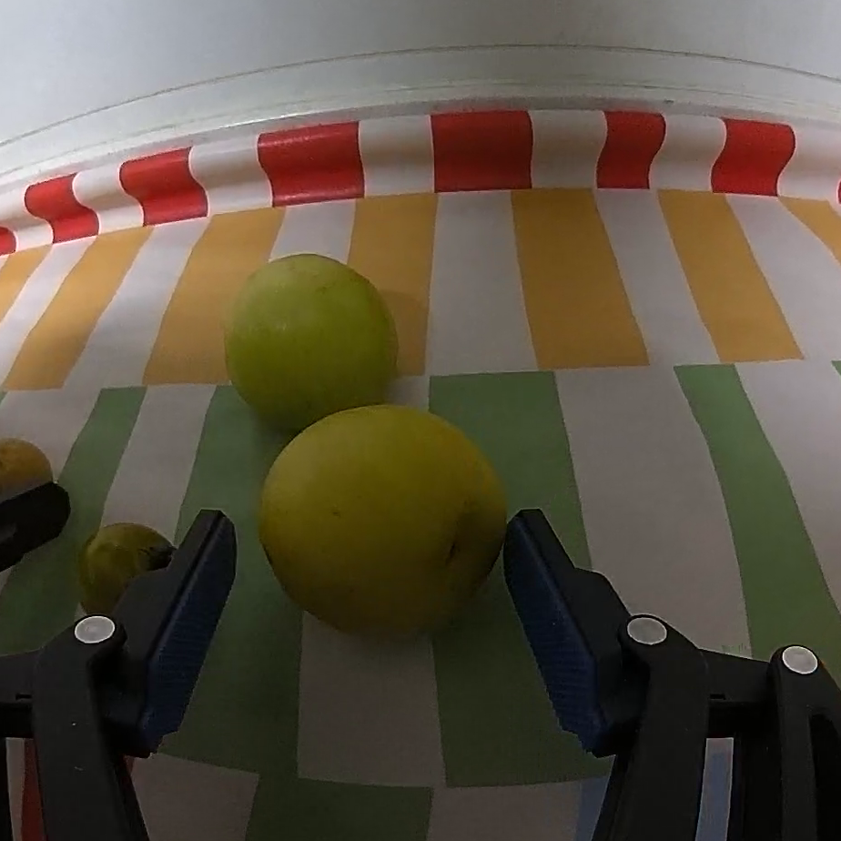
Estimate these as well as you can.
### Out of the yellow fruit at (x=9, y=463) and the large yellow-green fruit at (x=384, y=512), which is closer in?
The large yellow-green fruit is closest.

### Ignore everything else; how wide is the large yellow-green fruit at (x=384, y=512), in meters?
0.047 m wide.

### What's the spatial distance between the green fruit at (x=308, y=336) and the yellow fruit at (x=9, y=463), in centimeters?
About 10.1 cm.

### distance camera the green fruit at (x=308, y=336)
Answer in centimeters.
Depth: 14.2 cm.

